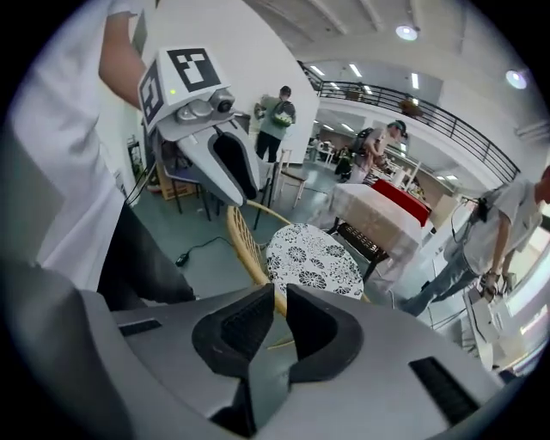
From the camera, how far is the surface at (x=209, y=113), in centimetres? A rough figure will do. Answer: 11 cm
From the camera, how far is the table at (x=378, y=210), in centimetres? A rough figure will do. Answer: 62 cm
From the camera, how far is the surface at (x=229, y=187), in centimetres? A rough figure will do. Answer: 14 cm
From the camera, how far is the surface at (x=284, y=207), in centimetres? A rough figure will do. Answer: 176 cm
From the camera, how far is the surface at (x=349, y=287), in centimetres? A rough figure will do. Answer: 41 cm
From the camera, how far is the surface at (x=298, y=278), in centimetres? A rough figure will do. Answer: 44 cm
